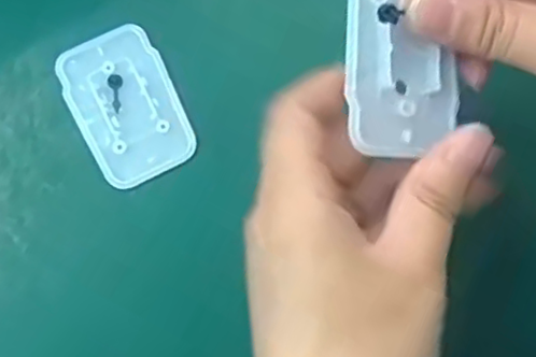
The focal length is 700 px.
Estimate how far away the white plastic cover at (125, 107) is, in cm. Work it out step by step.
Opposite edges: (91, 39), (158, 176)
True size ≈ 6.9 cm
Apparent size = sqrt((158 - 91)^2 + (176 - 39)^2) = 153 px
Distance from the camera = focal length * true size / apparent size = 700 * 6.9 / 153 = 31.6 cm
